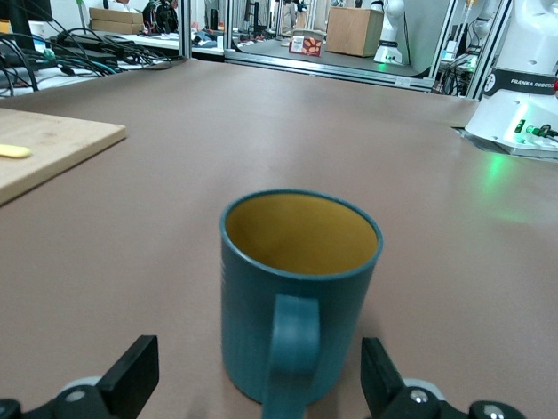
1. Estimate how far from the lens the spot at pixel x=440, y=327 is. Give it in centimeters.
Approximately 24.8 centimeters
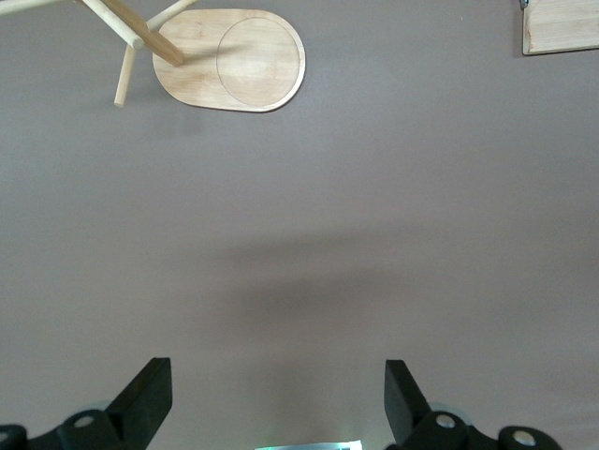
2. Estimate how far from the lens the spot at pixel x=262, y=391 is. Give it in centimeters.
Approximately 63.1 centimeters
